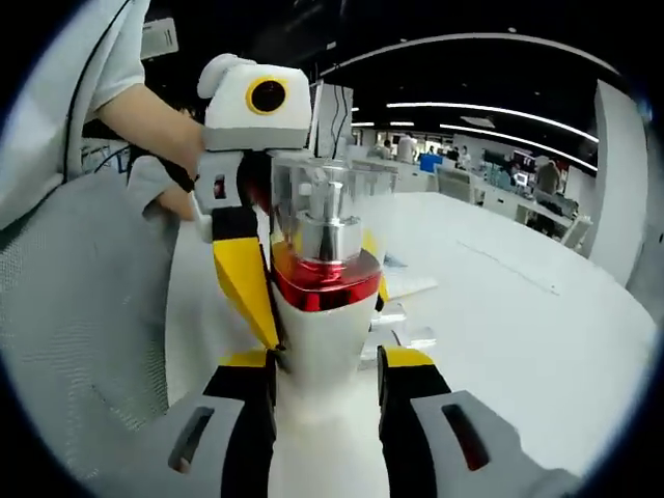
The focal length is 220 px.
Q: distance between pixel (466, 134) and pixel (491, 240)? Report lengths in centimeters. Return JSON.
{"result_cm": 614.7}
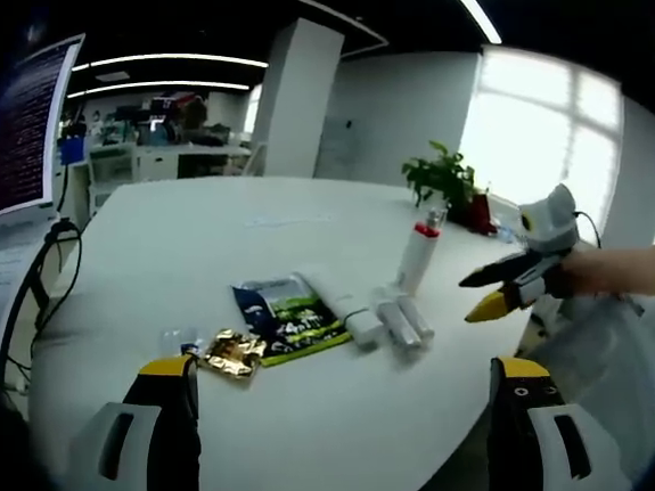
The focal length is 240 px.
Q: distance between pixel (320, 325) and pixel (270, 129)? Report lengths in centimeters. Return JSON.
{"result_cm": 280.6}
